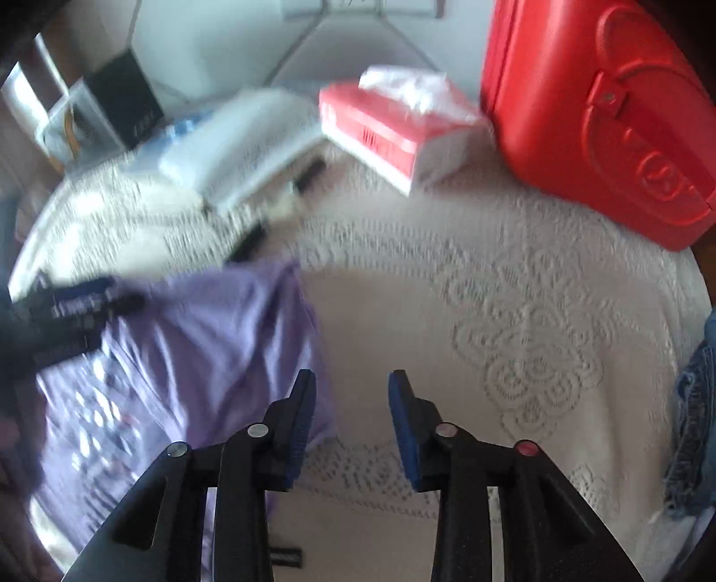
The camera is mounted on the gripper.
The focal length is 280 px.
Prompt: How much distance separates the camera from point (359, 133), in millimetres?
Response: 186

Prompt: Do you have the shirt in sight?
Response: Yep

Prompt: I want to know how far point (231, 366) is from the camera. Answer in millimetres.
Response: 153

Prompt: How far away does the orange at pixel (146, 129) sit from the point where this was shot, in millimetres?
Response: No orange in view

